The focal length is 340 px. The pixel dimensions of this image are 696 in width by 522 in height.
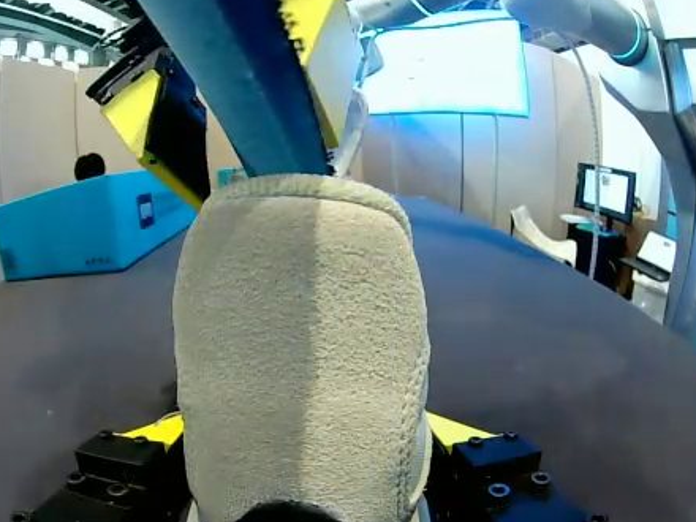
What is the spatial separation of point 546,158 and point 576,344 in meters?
2.40

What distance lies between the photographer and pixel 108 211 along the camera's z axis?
371 millimetres

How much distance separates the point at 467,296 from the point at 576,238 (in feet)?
7.58

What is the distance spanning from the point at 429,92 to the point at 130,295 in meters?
1.90

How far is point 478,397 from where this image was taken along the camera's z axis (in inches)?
6.89

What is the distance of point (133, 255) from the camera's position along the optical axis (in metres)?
0.43

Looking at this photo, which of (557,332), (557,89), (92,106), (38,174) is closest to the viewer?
(557,332)

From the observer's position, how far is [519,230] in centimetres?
178.4

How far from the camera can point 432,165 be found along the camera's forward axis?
2209 millimetres

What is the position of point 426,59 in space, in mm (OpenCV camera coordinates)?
(487, -1187, 1679)

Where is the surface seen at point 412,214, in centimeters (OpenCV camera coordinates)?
(15.0, -10.9, 76.9)

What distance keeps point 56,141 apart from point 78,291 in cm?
230.9

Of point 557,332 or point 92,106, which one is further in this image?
point 92,106

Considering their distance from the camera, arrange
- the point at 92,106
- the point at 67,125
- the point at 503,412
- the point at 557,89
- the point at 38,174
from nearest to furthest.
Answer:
the point at 503,412, the point at 38,174, the point at 67,125, the point at 92,106, the point at 557,89

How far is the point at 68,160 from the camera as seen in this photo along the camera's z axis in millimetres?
1726

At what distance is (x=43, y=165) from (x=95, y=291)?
2.26 metres

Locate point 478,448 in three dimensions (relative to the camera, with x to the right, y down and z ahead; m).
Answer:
(0.034, 0.046, 0.070)

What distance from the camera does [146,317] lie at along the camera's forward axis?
10.53 inches

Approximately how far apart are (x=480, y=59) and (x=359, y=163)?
1.14m

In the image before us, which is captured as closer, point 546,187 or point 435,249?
point 435,249

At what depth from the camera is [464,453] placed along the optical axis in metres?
0.07

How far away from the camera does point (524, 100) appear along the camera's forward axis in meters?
1.47

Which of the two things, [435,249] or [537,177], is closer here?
[435,249]
